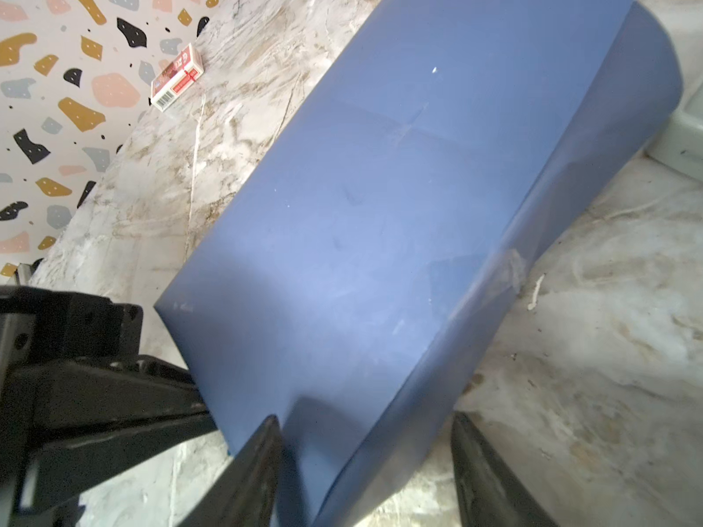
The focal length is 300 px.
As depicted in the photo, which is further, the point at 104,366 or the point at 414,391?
the point at 104,366

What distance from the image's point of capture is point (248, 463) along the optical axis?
0.074 m

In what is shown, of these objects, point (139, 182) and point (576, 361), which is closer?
point (576, 361)

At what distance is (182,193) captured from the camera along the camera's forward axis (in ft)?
1.151

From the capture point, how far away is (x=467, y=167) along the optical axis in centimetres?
9.9

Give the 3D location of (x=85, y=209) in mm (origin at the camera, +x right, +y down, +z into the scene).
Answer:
(-410, -78, 480)

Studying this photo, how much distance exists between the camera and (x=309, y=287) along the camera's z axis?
116mm

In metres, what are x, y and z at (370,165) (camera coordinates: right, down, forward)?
(0.008, -0.038, 0.122)

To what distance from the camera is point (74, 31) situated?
18.49 inches

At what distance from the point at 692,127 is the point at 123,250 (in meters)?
0.492

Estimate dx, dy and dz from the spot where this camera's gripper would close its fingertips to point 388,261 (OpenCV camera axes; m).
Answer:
(0.009, -0.050, 0.008)

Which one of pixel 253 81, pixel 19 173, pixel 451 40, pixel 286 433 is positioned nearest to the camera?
pixel 286 433

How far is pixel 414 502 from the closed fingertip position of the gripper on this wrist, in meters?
0.078

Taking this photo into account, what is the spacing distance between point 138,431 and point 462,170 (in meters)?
0.153

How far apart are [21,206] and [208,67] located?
37.3 cm

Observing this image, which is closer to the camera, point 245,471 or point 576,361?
point 245,471

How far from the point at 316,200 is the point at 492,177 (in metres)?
0.072

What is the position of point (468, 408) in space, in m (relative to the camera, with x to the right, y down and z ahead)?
(0.058, 0.066, 0.142)

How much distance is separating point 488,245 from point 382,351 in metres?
0.045

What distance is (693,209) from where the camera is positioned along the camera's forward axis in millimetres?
125

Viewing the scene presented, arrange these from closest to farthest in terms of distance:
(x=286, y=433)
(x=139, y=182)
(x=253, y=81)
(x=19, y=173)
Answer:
(x=286, y=433)
(x=253, y=81)
(x=139, y=182)
(x=19, y=173)

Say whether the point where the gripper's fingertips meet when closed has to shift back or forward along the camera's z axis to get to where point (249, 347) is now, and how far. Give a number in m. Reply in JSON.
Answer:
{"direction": "forward", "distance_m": 0.026}

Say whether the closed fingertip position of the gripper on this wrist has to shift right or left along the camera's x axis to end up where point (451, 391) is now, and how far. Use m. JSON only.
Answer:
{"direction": "right", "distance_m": 0.032}

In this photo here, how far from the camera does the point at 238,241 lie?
0.488 feet

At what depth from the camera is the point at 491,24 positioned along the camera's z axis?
114 mm

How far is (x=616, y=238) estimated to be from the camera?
13.5 cm

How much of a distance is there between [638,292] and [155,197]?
1.500 feet
